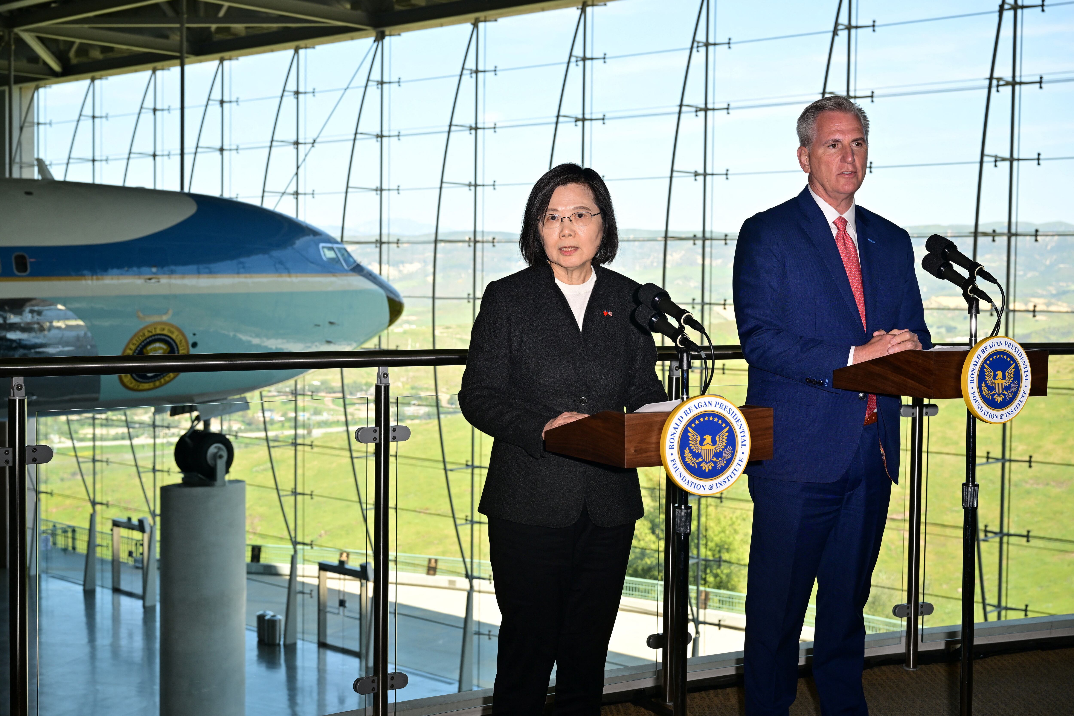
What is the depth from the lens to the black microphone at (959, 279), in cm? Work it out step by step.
Opposite edges: (924, 255), (992, 304)
True size across the line of sight ≈ 15.9 cm
Size in pixels = √((992 − 924)² + (304 − 255)²) = 84 px
Focal length ≈ 1050 px
Distance from the camera = focal length × true size / size in pixels = 1050 × 15.9 / 84 = 198.8 cm
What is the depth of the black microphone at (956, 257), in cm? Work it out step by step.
Opposite edges: (925, 243), (997, 280)
True size across the line of sight ≈ 15.2 cm
Size in pixels = √((997 − 925)² + (280 − 243)²) = 81 px
Distance from the camera = focal length × true size / size in pixels = 1050 × 15.2 / 81 = 197.0 cm
